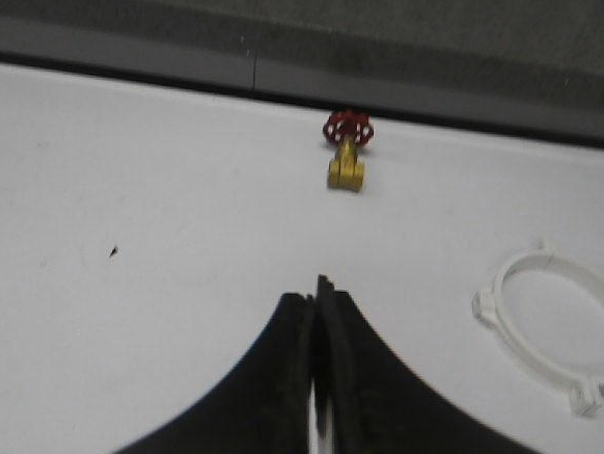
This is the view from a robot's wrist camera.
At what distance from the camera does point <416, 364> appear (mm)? about 381 millimeters
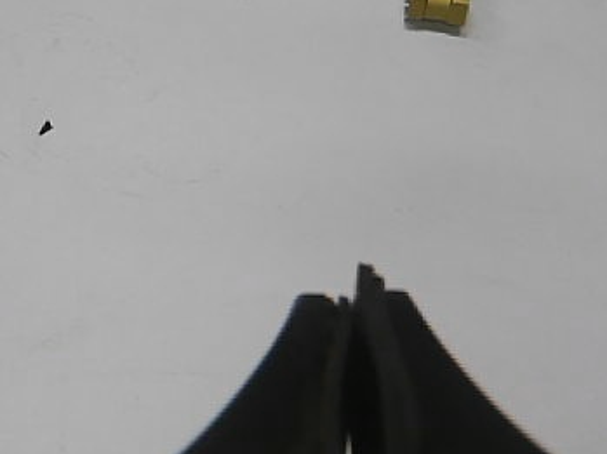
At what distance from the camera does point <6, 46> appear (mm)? about 441 millimeters
